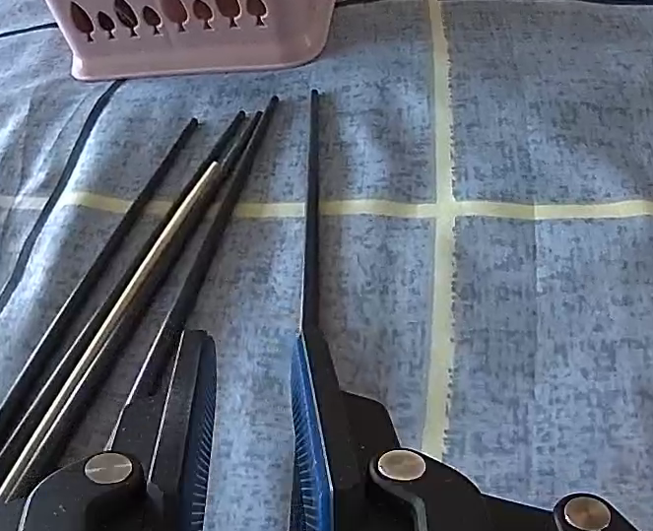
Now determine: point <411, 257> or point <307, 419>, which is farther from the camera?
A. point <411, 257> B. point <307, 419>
A. point <411, 257>
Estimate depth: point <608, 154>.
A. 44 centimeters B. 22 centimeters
B. 22 centimeters
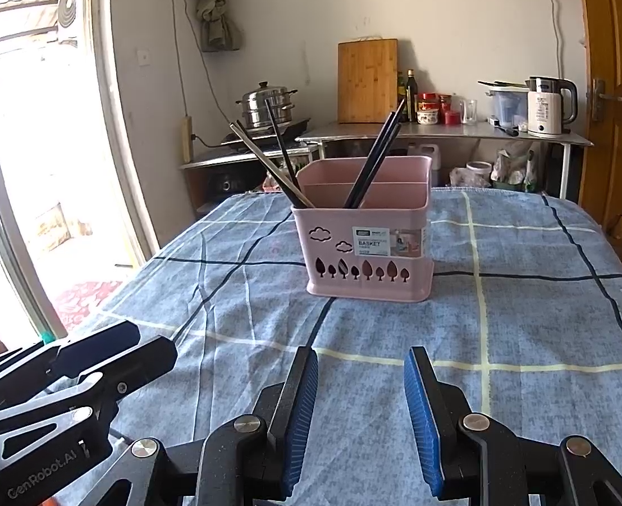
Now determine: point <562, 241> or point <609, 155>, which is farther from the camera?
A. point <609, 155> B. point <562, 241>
A. point <609, 155>
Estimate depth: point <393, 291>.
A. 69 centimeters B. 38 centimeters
B. 38 centimeters
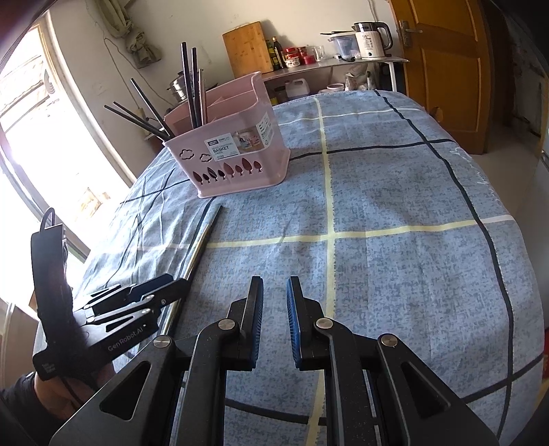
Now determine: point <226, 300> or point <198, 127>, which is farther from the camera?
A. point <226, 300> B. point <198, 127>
B. point <198, 127>
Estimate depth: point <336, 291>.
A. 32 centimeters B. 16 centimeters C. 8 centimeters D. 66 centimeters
B. 16 centimeters
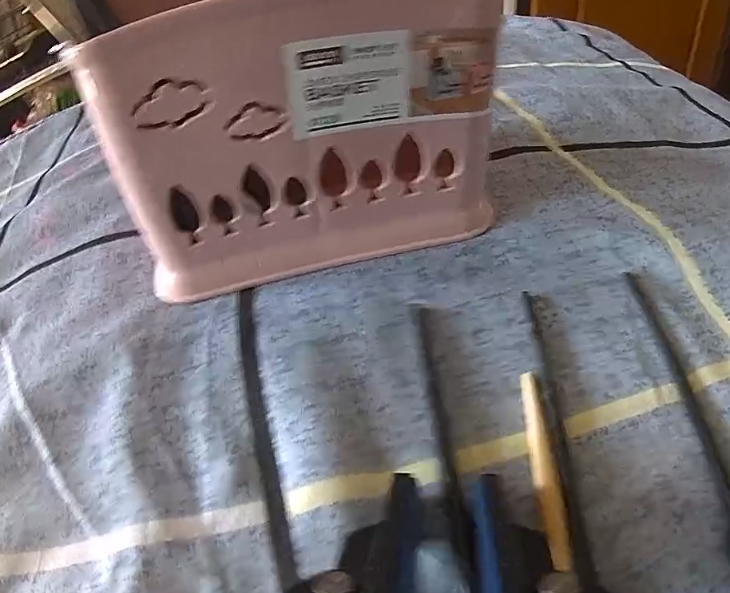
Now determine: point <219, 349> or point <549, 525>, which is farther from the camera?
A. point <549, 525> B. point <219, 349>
B. point <219, 349>
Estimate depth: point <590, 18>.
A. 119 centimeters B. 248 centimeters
A. 119 centimeters
